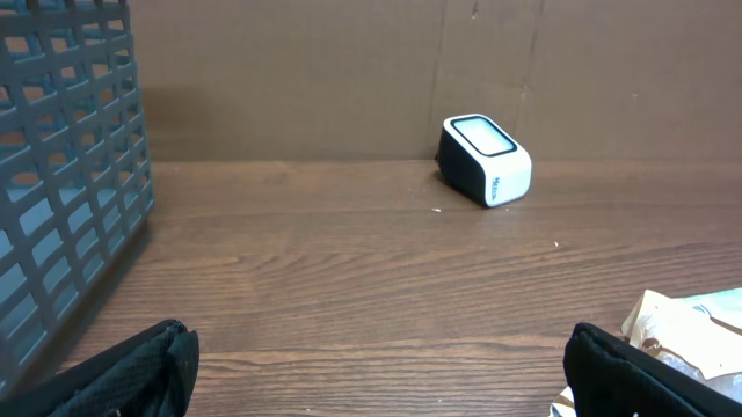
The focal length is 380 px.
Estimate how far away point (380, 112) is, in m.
0.590
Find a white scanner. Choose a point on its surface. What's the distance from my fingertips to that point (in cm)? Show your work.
Where the fingertips would meet: at (368, 343), depth ≈ 9.5 cm
White scanner: at (486, 159), depth ≈ 47.5 cm
Forward = object depth − fingertip depth = 47.5 − 9.5 = 38.0 cm
Right of the fingertips ≈ 14.5 cm
Down from the fingertips ≈ -9.8 cm
Distance = √(forward² + right² + down²) = √(38.0² + 14.5² + (-9.8)²) = 41.8 cm
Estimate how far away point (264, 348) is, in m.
0.293
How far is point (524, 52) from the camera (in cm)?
56.1
